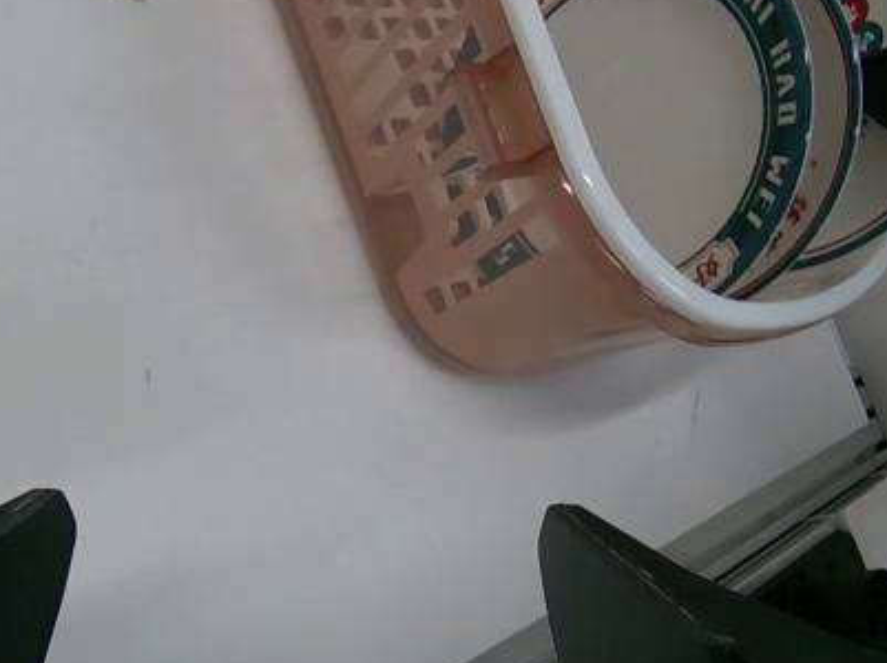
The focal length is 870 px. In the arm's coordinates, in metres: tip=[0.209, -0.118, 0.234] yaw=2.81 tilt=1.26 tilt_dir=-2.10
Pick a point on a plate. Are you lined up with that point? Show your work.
Plate: pixel (673, 23)
Going straight down, the gripper lands at: (9, 618)
Error right in the picture: about 0.223 m
Error up in the picture: about 0.265 m
Picture right, in the arm's axes = (cos(yaw), sin(yaw)) = (cos(2.81), sin(2.81)) = (-0.946, 0.326)
Picture up, in the arm's axes = (-sin(yaw), cos(yaw)) = (-0.326, -0.946)
Move = error right * picture right + error up * picture up = 0.223 * (-0.946, 0.326) + 0.265 * (-0.326, -0.946) = (-0.297, -0.178) m
Goal = tip + move = (0.209, -0.118) + (-0.297, -0.178) = (-0.088, -0.296) m
Distance to move = sqrt((-0.297)^2 + (-0.178)^2) = 0.346 m
Lined up (within 0.02 m)? 0.346 >= 0.02, so no
